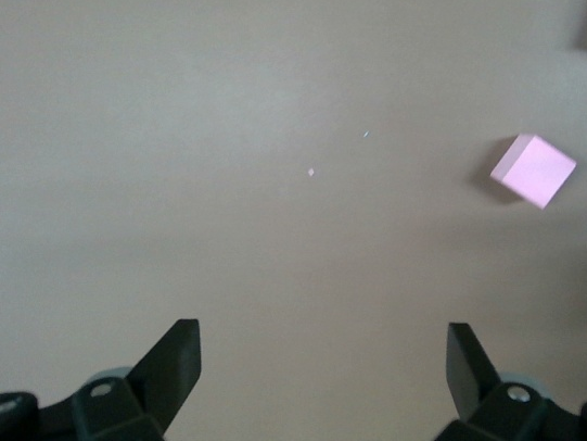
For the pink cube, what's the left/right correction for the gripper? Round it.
22 cm right.
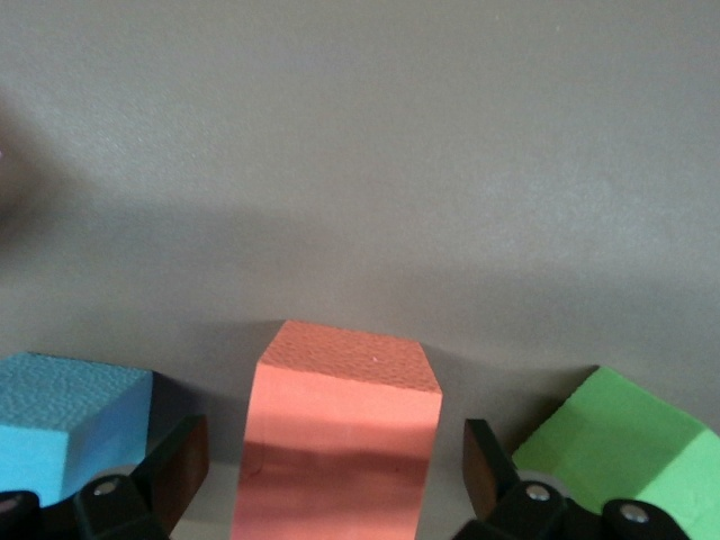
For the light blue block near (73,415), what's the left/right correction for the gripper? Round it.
9 cm left.
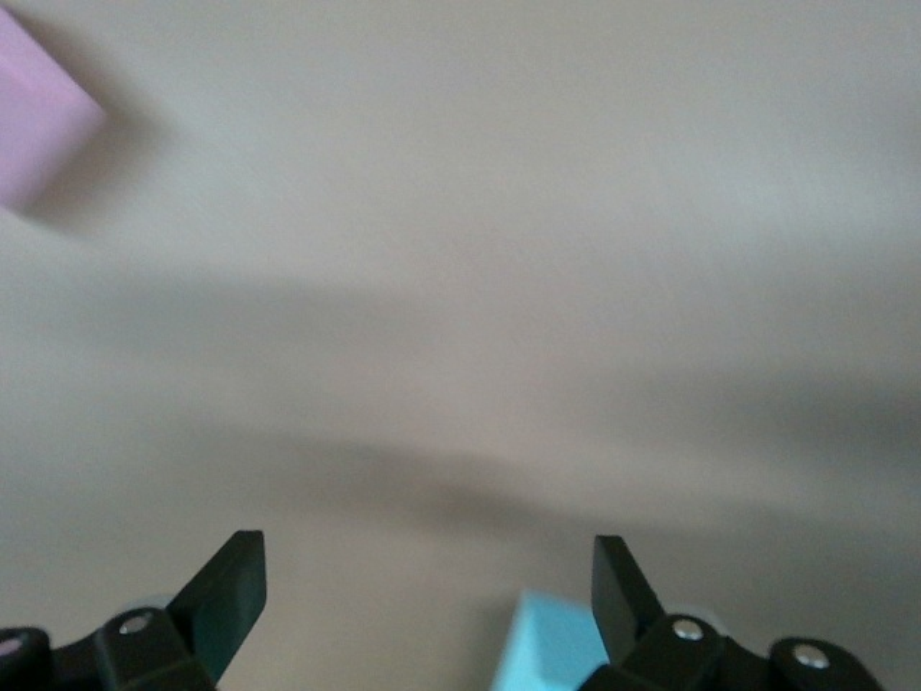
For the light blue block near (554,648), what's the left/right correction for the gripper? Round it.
5 cm right.
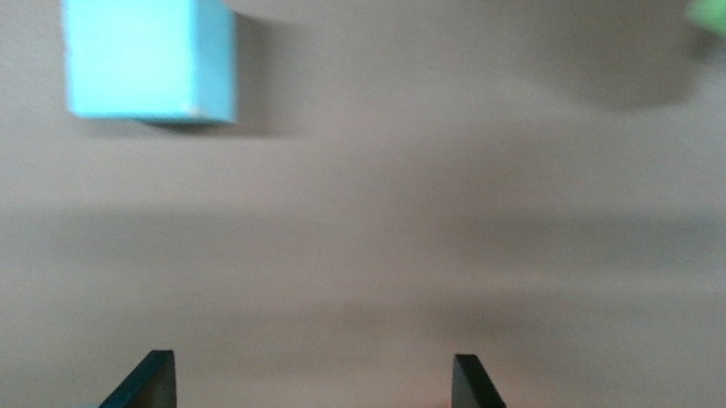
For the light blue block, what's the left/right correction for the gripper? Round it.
8 cm left.
